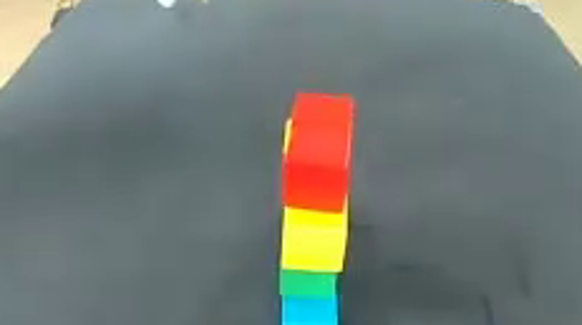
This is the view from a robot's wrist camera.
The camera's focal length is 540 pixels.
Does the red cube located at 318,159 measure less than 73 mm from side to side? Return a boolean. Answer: true
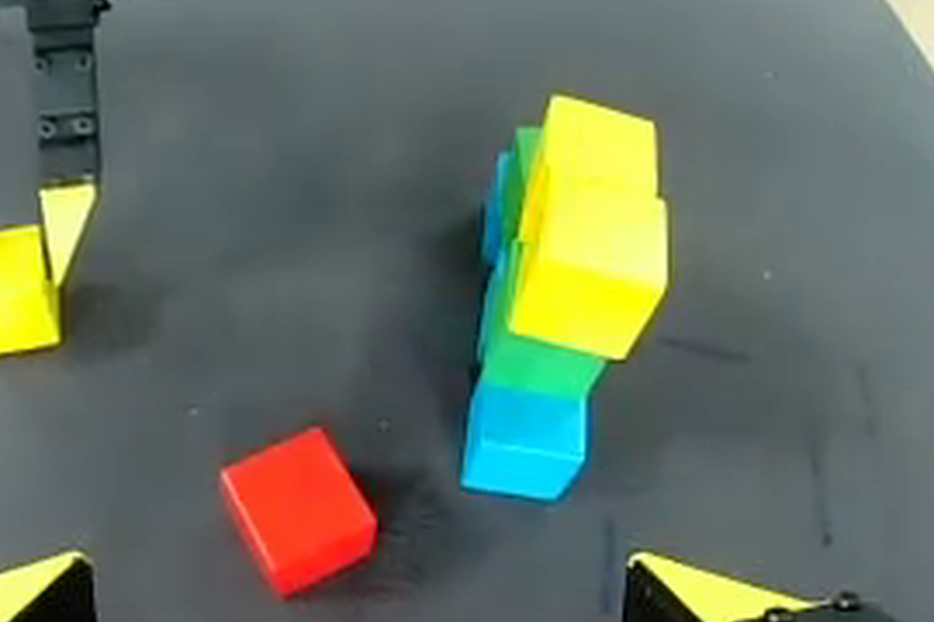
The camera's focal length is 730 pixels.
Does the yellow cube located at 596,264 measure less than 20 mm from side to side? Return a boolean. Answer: false
